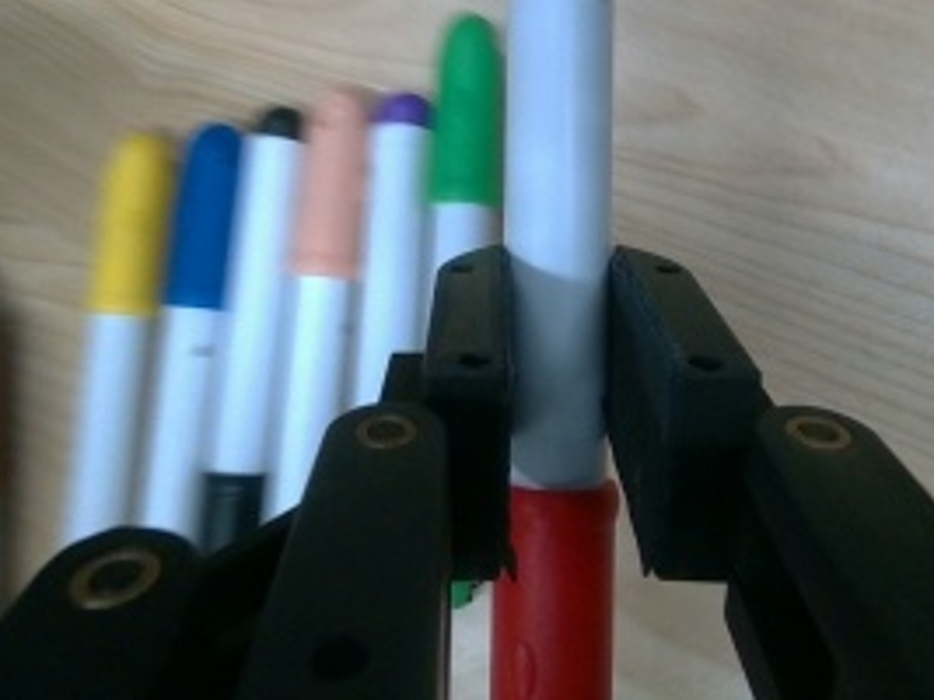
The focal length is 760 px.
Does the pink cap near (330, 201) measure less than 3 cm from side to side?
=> yes
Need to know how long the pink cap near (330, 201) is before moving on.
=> 4.5 cm
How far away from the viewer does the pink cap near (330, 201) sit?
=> 18.1 cm
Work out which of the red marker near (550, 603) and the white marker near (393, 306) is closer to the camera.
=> the red marker
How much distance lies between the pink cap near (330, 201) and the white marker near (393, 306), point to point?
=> 3.0 cm
